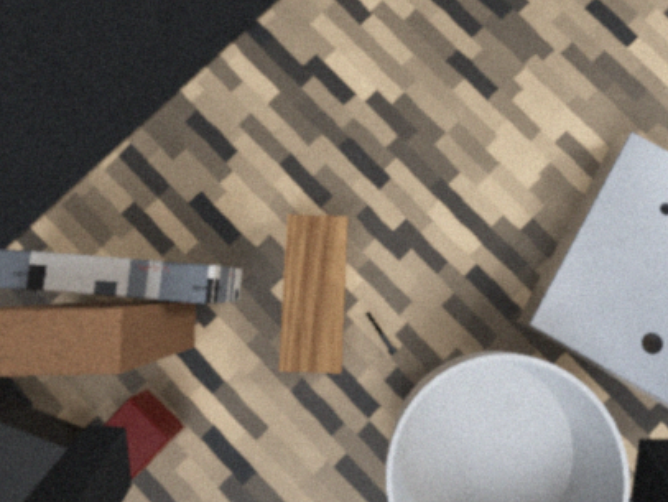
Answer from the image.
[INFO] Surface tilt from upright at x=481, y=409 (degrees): 90
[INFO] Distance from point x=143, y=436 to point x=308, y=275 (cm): 10.5
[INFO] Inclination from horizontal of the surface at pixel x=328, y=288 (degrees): 0
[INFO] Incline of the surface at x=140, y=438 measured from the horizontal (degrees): 0
